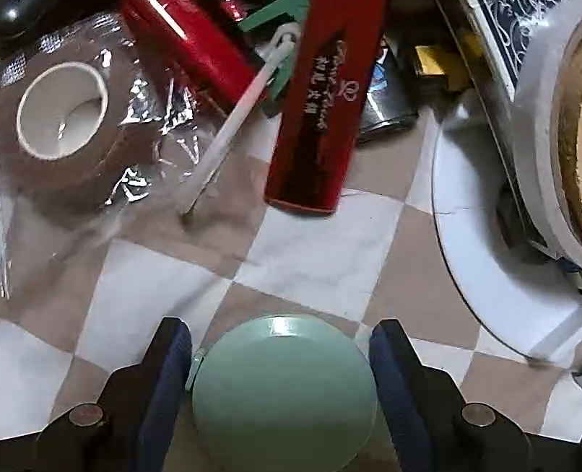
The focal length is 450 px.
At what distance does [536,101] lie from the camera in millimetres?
92

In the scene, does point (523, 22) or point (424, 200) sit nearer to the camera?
point (523, 22)

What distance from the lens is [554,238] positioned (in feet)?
0.340

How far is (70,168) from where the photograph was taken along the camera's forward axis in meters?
0.104

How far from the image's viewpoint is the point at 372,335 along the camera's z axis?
0.114 meters

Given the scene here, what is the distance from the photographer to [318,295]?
0.126m

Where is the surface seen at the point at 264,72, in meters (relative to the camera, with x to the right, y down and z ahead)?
(-0.007, -0.044, 0.115)

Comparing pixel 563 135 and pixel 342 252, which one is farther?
pixel 342 252

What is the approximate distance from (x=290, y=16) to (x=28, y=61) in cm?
7.9

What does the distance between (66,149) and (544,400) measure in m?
0.165

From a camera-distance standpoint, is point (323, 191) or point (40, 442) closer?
point (40, 442)

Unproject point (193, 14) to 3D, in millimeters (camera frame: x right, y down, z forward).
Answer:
(-27, -61, 110)

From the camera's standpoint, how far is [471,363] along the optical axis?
126 millimetres

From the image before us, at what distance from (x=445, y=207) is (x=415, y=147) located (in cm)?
2.1

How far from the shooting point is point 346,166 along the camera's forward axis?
0.124 metres

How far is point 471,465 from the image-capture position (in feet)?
0.218

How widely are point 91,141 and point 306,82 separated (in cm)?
5.8

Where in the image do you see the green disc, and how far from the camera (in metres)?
(286, 399), 0.101 metres
